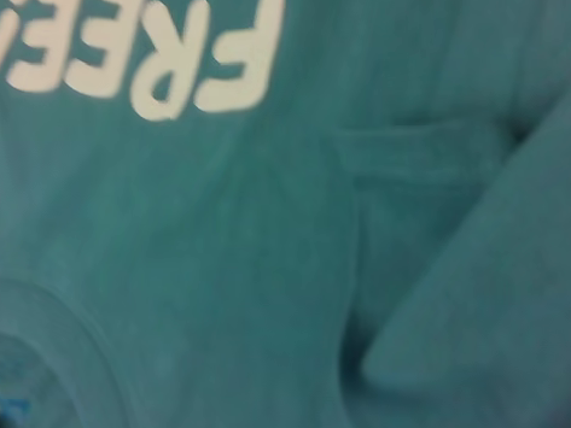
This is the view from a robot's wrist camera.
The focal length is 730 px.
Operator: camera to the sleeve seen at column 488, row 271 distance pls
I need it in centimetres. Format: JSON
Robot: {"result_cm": 20.6}
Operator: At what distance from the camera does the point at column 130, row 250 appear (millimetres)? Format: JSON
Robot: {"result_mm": 288}
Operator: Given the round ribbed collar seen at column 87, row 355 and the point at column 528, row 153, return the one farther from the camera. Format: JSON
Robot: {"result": "round ribbed collar seen at column 87, row 355"}
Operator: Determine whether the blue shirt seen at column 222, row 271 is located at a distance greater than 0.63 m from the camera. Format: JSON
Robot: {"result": false}
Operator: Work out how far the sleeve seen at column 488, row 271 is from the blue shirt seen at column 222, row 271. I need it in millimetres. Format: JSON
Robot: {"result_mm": 97}
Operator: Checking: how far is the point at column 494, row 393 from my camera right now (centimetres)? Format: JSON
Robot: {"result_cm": 20.4}
